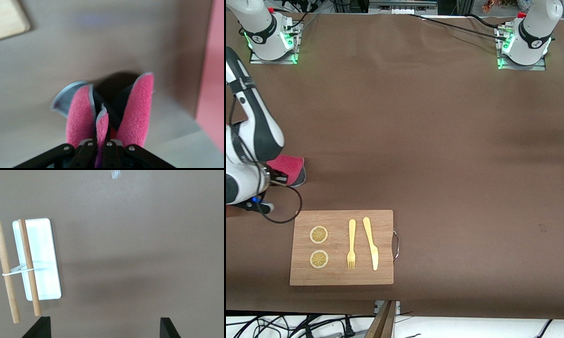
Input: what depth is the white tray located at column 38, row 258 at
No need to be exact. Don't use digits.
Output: Fifty-four centimetres
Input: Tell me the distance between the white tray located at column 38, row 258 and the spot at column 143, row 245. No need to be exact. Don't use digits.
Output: Thirty centimetres
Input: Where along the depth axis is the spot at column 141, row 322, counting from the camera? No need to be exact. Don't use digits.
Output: Fifty-eight centimetres
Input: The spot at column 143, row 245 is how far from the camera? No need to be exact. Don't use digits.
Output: Fifty-three centimetres
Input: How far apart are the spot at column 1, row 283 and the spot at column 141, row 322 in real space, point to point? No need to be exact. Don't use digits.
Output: Forty-four centimetres
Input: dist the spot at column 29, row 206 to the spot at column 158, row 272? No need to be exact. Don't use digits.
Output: Forty-one centimetres
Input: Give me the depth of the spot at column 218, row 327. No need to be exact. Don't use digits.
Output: Fifty-seven centimetres
